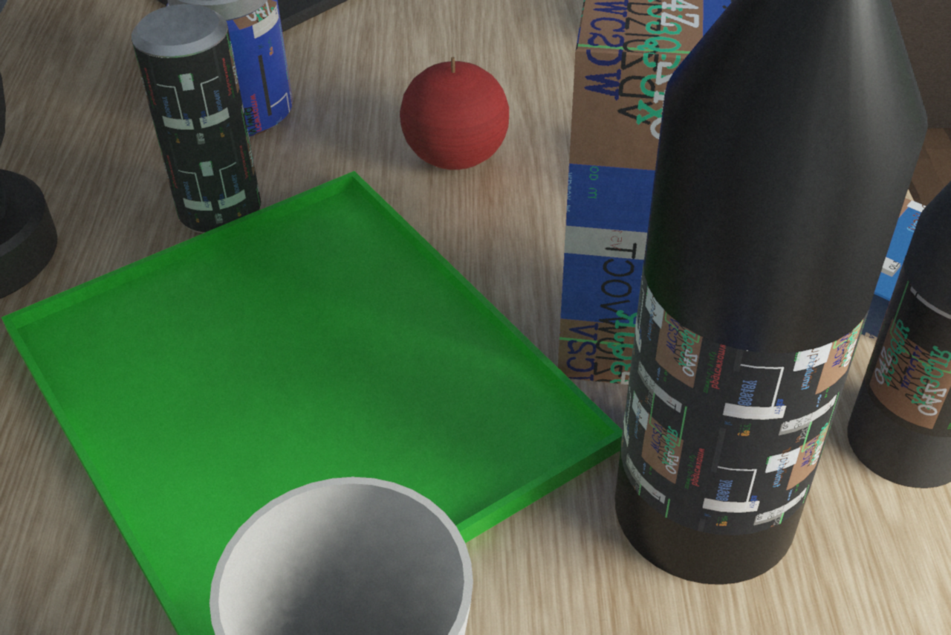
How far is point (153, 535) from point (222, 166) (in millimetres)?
231

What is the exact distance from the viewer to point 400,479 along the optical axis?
554 mm

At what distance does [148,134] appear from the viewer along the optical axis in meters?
0.773

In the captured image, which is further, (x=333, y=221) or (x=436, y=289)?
(x=333, y=221)

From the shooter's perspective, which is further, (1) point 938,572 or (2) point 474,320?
(2) point 474,320

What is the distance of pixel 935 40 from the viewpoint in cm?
172.1

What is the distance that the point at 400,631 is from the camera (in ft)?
1.523

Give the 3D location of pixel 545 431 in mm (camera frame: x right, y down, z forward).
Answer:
(36, 59, 575)

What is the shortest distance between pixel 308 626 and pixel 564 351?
8.22 inches

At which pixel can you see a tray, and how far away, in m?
[297, 383], 0.601 m

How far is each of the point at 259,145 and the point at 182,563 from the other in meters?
0.336

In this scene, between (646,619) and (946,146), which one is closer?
(646,619)

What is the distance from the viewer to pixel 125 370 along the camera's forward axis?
610 mm

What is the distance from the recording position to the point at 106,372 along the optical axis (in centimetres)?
60.9

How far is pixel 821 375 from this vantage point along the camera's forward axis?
1.375 ft

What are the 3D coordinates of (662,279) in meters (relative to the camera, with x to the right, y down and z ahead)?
(0.070, -0.014, 0.414)

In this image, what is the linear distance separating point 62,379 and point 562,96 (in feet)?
1.306

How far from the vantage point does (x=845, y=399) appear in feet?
1.940
